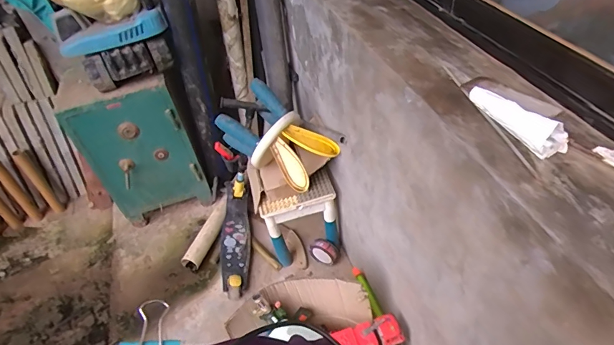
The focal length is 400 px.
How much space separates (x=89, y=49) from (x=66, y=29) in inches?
4.63

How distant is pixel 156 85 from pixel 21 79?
0.674 meters

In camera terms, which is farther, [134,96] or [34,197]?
[34,197]

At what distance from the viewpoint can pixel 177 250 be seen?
1.803 meters

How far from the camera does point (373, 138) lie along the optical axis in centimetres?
101.3

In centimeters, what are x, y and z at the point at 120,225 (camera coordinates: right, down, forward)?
(-89.6, 25.3, 192.2)

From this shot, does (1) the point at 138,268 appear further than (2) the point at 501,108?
Yes

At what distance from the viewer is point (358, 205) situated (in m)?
1.273

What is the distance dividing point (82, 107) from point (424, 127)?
1237 mm

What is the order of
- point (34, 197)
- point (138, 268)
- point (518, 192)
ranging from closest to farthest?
1. point (518, 192)
2. point (138, 268)
3. point (34, 197)

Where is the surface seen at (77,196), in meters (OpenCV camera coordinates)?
(-1.212, 0.127, 2.113)

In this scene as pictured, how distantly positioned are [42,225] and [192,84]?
1.148m

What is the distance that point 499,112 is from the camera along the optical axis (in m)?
0.656

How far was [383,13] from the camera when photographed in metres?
1.035

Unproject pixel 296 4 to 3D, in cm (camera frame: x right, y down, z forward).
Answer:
(-3.6, -58.3, 138.9)

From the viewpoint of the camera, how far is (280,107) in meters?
1.398

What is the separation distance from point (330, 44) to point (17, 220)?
180.6 cm

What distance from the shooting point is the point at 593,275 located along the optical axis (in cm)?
45.8

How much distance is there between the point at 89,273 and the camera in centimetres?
183.1

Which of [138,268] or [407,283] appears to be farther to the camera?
[138,268]

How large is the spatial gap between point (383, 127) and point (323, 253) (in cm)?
81.4

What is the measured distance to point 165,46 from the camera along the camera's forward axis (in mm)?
1480

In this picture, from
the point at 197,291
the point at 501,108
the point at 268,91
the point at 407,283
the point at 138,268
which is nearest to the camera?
the point at 501,108
